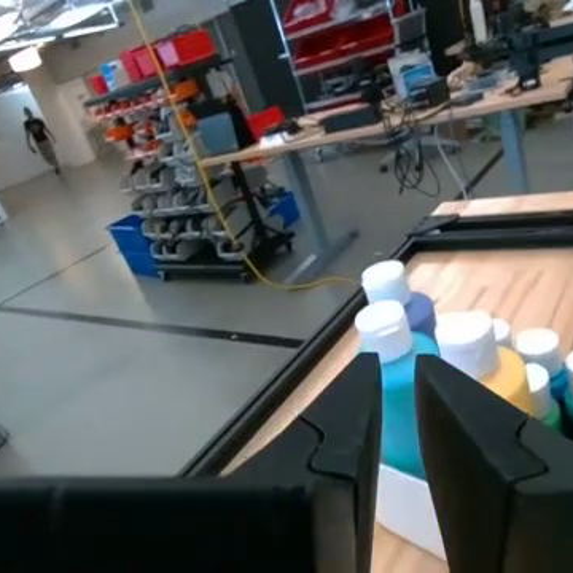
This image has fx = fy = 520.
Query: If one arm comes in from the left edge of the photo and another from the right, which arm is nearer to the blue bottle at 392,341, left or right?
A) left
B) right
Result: B
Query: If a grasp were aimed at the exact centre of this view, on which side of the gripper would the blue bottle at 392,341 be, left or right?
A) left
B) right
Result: B
